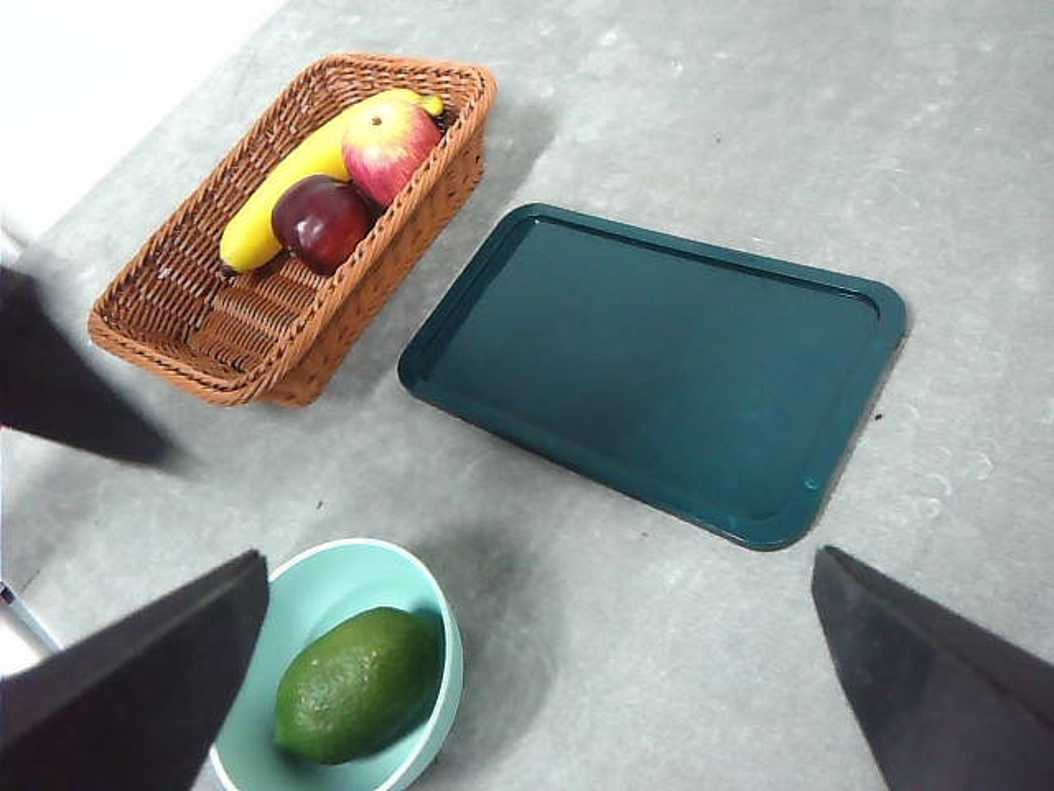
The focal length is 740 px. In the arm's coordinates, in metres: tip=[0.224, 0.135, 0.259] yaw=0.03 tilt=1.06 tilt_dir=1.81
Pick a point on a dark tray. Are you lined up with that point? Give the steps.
Dark tray: at (659, 371)
Going straight down, the gripper lands: below the image
Gap right in the image ≈ -0.008 m
Gap up in the image ≈ 0.210 m
Image right, in the arm's axes = (cos(yaw), sin(yaw)) = (cos(0.03), sin(0.03)) = (1.000, 0.030)
Image up, in the arm's axes = (-sin(yaw), cos(yaw)) = (-0.030, 1.000)
Move = gap right × image right + gap up × image up = -0.008 × (1.000, 0.030) + 0.210 × (-0.030, 1.000) = (-0.014, 0.210) m
Goal = tip + move = (0.224, 0.135) + (-0.014, 0.210) = (0.210, 0.345) m
Distance to move = √((-0.014)² + 0.210²) = 0.210 m
Lined up (within 0.02 m)? 0.210 ≥ 0.02, so no
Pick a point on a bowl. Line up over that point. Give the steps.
Bowl: at (404, 602)
Going straight down, the gripper lands: below the image
Gap right in the image ≈ -0.149 m
Gap up in the image ≈ 0.093 m
Image right, in the arm's axes = (cos(yaw), sin(yaw)) = (cos(0.03), sin(0.03)) = (1.000, 0.030)
Image up, in the arm's axes = (-sin(yaw), cos(yaw)) = (-0.030, 1.000)
Move = gap right × image right + gap up × image up = -0.149 × (1.000, 0.030) + 0.093 × (-0.030, 1.000) = (-0.152, 0.089) m
Goal = tip + move = (0.224, 0.135) + (-0.152, 0.089) = (0.072, 0.224) m
Distance to move = √((-0.152)² + 0.089²) = 0.176 m
Already lined up (within 0.02 m)? 0.176 ≥ 0.02, so no
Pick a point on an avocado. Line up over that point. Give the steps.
Avocado: at (354, 683)
Going straight down, the gripper lands: below the image
Gap right in the image ≈ -0.154 m
Gap up in the image ≈ 0.046 m
Image right, in the arm's axes = (cos(yaw), sin(yaw)) = (cos(0.03), sin(0.03)) = (1.000, 0.030)
Image up, in the arm's axes = (-sin(yaw), cos(yaw)) = (-0.030, 1.000)
Move = gap right × image right + gap up × image up = -0.154 × (1.000, 0.030) + 0.046 × (-0.030, 1.000) = (-0.155, 0.041) m
Goal = tip + move = (0.224, 0.135) + (-0.155, 0.041) = (0.069, 0.176) m
Distance to move = √((-0.155)² + 0.041²) = 0.160 m
Already lined up (within 0.02 m)? 0.160 ≥ 0.02, so no
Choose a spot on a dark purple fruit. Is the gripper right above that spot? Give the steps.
Dark purple fruit: at (321, 219)
Going straight down, the gripper lands: below the image
Gap right in the image ≈ -0.205 m
Gap up in the image ≈ 0.332 m
Image right, in the arm's axes = (cos(yaw), sin(yaw)) = (cos(0.03), sin(0.03)) = (1.000, 0.030)
Image up, in the arm's axes = (-sin(yaw), cos(yaw)) = (-0.030, 1.000)
Move = gap right × image right + gap up × image up = -0.205 × (1.000, 0.030) + 0.332 × (-0.030, 1.000) = (-0.215, 0.326) m
Goal = tip + move = (0.224, 0.135) + (-0.215, 0.326) = (0.009, 0.461) m
Distance to move = √((-0.215)² + 0.326²) = 0.391 m
Lined up (within 0.02 m)? 0.391 ≥ 0.02, so no
